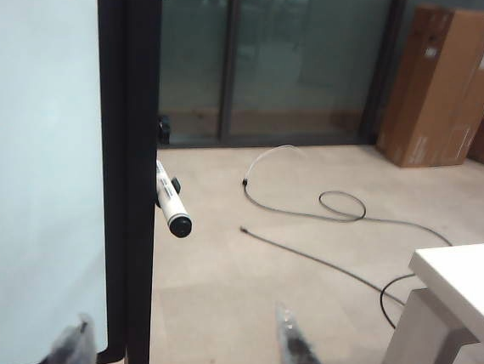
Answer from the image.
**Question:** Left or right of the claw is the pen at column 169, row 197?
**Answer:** Going by the photo, left.

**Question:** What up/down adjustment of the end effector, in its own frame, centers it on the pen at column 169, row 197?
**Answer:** It's 0.076 m down in the gripper's frame.

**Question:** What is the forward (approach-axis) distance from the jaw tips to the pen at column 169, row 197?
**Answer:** The pen at column 169, row 197 is 0.166 m ahead.

